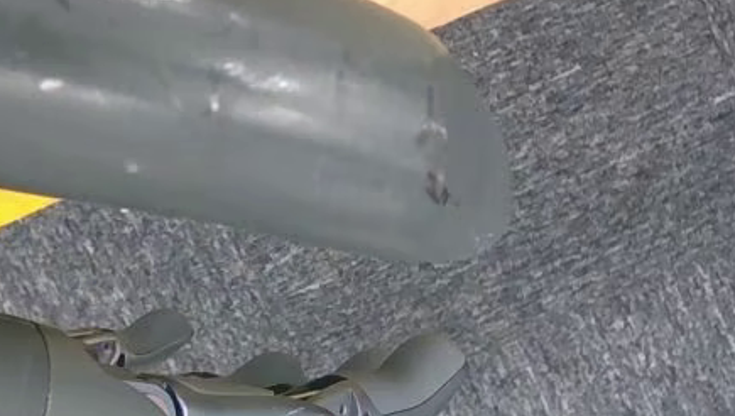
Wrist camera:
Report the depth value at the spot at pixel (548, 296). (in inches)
30.2 inches.

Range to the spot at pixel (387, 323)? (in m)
0.751 meters.

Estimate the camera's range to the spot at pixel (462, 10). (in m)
0.708 meters.

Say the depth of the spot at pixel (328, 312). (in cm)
74.3 centimeters.

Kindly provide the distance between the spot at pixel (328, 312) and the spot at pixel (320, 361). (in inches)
2.0 inches.

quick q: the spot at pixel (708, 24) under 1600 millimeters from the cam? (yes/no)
Yes.

